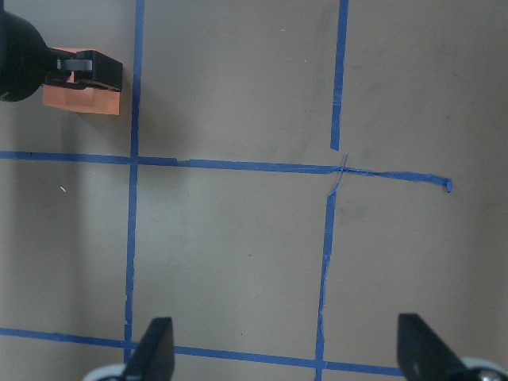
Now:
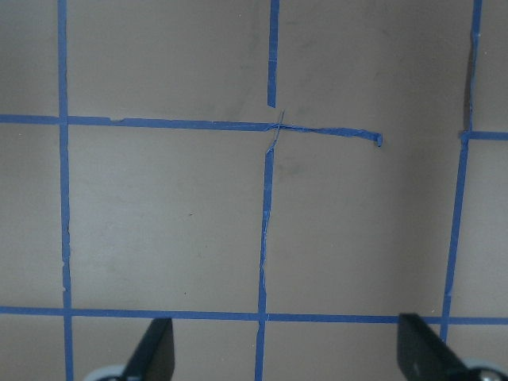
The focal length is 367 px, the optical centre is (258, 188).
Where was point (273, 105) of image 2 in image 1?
[336, 148]
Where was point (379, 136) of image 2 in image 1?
[448, 181]
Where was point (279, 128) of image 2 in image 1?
[342, 171]
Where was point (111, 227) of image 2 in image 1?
[173, 264]
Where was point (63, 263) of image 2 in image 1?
[126, 297]
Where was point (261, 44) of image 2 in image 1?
[326, 88]
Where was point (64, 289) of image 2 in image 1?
[126, 322]
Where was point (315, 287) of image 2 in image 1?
[376, 337]
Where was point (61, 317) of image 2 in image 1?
[121, 350]
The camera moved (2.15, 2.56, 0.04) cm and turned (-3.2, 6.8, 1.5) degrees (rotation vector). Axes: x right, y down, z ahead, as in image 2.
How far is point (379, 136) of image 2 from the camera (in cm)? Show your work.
Same point in image 1: (448, 181)
Lens distortion: small
With the camera's turn undone = (448, 181) rotated by (3.2, -6.8, -1.5) degrees = (396, 157)
Disparity in y = 157 - 136 = 21 px
Pixels from centre = 157 - 188 = -31 px
Depth = (focal length * move down - pixels from centre * move ahead) / disparity = (367 * 2.56 - (-31) * 0.04) / 21 = (939.52 - (-1.24)) / 21 = 940.76 / 21 = 44.8 cm
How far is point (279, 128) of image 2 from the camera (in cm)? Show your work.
Same point in image 1: (342, 171)
Lens distortion: small
With the camera's turn undone = (342, 171) rotated by (3.2, -6.8, -1.5) degrees = (297, 149)
Disparity in y = 149 - 128 = 21 px
Pixels from centre = 149 - 188 = -39 px
Depth = (focal length * move down - pixels from centre * move ahead) / disparity = (367 * 2.56 - (-39) * 0.04) / 21 = (939.52 - (-1.56)) / 21 = 941.08 / 21 = 44.8 cm
